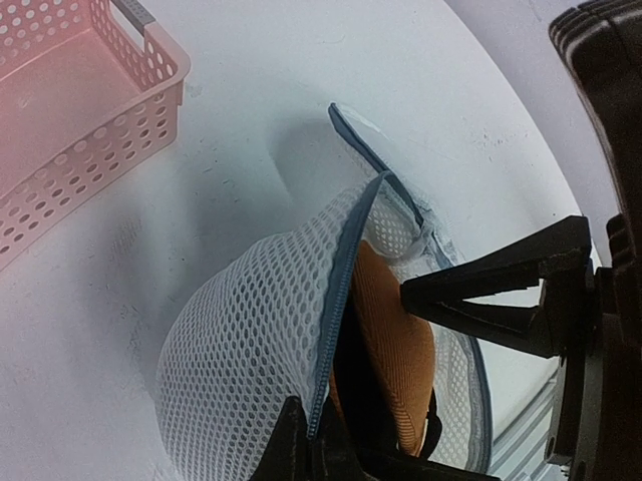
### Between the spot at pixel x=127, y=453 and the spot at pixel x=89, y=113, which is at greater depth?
The spot at pixel x=89, y=113.

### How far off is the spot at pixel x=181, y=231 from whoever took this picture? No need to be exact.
24 centimeters.

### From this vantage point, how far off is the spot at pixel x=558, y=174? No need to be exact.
42 centimeters.

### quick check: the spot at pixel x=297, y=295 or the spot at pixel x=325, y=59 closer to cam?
The spot at pixel x=297, y=295.

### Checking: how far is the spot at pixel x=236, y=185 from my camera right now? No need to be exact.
27 centimeters.

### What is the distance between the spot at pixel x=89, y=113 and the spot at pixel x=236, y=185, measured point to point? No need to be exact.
15 centimeters.

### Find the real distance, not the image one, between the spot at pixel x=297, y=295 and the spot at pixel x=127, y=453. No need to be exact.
20 centimeters.

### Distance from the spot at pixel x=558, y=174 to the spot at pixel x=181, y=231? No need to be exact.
51 centimeters.

